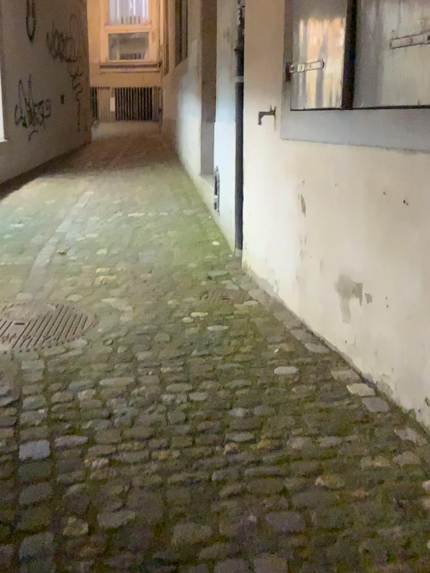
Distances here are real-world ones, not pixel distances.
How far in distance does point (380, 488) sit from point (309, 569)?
407 millimetres

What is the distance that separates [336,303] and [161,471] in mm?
1151

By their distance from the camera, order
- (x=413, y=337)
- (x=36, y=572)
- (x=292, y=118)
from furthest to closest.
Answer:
(x=292, y=118) > (x=413, y=337) > (x=36, y=572)

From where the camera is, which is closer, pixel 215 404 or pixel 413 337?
pixel 413 337

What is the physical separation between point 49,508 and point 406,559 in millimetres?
931

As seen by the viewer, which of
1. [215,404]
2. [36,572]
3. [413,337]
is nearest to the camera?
[36,572]

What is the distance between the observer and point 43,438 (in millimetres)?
2309

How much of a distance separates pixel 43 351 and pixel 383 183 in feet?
5.02

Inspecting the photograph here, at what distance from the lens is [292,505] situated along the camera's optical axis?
199 cm

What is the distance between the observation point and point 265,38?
354cm

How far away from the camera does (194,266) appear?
413cm

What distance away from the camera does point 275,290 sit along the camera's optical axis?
3662 millimetres

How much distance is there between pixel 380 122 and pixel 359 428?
1.03m

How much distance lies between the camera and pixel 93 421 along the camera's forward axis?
242cm

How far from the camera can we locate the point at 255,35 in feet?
12.2

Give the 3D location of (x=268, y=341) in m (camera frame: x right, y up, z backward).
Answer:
(0.23, -0.23, -3.10)

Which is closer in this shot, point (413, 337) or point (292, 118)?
point (413, 337)

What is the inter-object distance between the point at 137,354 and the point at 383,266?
1065 millimetres

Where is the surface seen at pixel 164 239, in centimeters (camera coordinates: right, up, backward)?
(-33, 31, -468)

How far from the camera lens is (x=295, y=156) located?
10.7 feet

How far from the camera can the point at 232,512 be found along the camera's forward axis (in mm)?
1959

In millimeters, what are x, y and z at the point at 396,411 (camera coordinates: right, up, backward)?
(611, -420, -2473)
